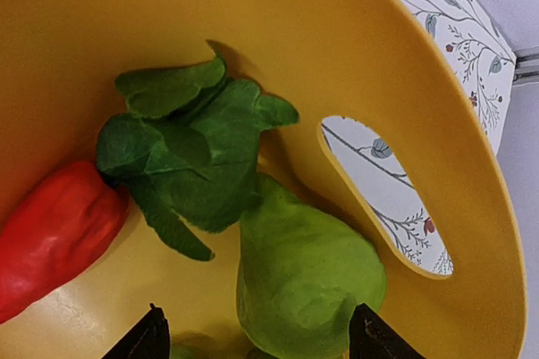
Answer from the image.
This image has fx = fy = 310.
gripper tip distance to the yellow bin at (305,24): 9.0 cm
